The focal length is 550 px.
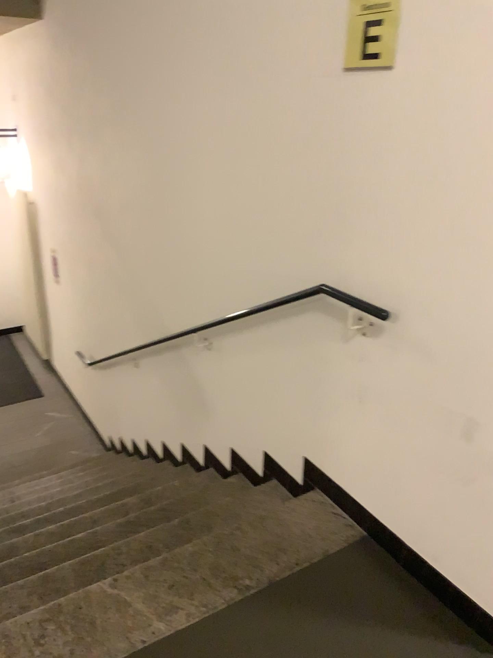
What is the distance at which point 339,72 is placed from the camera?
1.77m

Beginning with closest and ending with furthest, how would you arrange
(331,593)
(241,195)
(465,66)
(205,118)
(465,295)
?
(465,66) → (465,295) → (331,593) → (241,195) → (205,118)

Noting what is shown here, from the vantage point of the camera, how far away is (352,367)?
77.7 inches

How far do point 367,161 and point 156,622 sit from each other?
5.12ft

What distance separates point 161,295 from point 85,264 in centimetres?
111

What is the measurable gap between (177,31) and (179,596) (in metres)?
2.38

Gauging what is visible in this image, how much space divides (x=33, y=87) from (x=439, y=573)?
4680mm

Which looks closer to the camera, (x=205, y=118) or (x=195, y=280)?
(x=205, y=118)

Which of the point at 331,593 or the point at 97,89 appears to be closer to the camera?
the point at 331,593

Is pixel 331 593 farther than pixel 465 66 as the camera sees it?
Yes

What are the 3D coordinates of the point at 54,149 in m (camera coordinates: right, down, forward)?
(-1.58, -1.42, 4.50)

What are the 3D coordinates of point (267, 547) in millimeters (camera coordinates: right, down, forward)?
(77, 810, 1963)

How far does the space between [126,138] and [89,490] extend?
2.22 meters

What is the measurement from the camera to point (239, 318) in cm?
250

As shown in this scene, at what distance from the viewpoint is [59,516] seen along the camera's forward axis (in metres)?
2.87

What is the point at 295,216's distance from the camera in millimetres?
2111

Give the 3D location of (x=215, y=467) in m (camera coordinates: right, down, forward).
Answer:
(-0.17, 0.82, 3.05)

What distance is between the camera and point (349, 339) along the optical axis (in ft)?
6.45

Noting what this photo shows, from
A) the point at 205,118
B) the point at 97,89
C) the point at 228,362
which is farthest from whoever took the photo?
the point at 97,89

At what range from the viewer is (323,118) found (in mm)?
1875

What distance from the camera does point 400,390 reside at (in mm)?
1782

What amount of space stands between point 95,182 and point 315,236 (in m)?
2.36

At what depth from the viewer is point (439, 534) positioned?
1733 millimetres
